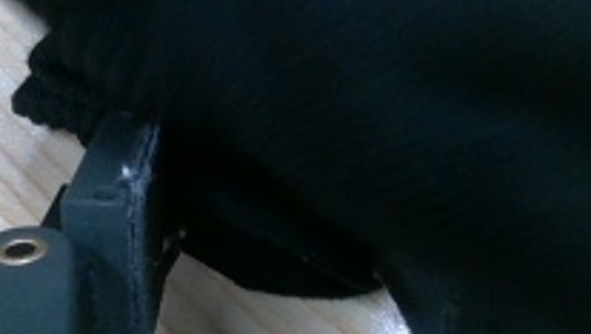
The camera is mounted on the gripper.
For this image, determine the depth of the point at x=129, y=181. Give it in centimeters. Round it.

7

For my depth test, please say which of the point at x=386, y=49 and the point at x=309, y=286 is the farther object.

point at x=309, y=286

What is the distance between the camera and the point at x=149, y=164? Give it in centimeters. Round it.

7

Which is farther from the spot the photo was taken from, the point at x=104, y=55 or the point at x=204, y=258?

point at x=204, y=258

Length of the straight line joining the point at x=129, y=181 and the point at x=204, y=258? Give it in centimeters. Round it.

4

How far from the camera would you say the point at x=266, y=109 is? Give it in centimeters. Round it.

7

